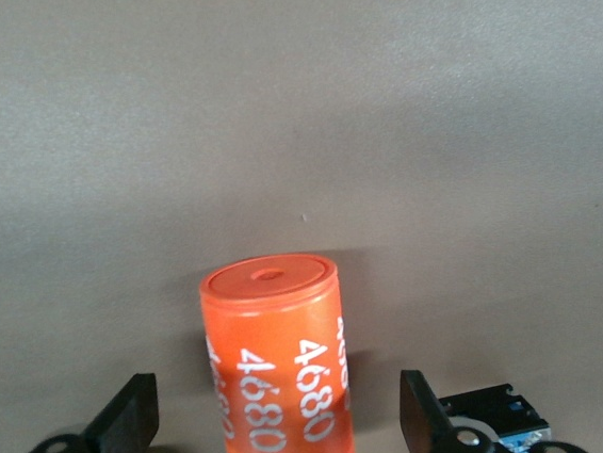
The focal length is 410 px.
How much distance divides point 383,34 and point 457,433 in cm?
12.9

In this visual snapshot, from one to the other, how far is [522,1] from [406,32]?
43 mm

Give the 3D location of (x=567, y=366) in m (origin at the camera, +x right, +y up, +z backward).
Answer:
(0.114, -0.060, -0.174)

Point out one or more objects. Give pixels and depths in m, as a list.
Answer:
- orange cylinder [276, 370]: 0.124 m

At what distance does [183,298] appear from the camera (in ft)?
0.53

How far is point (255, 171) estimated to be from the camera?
15.4 centimetres

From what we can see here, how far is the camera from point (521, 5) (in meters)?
0.14

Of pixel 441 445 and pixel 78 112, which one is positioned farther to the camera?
pixel 78 112

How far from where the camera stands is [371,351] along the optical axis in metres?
0.17

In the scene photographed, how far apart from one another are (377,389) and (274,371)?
6.9 centimetres

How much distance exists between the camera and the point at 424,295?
0.17 meters

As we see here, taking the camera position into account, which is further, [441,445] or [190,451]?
[190,451]

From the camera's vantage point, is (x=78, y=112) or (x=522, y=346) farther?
(x=522, y=346)

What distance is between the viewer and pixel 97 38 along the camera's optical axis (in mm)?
143

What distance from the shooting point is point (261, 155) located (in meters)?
0.15

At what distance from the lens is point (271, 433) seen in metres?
0.13

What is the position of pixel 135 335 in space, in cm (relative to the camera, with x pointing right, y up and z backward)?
(-6.6, -4.3, -16.5)

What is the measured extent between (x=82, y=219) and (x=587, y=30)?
0.20 metres
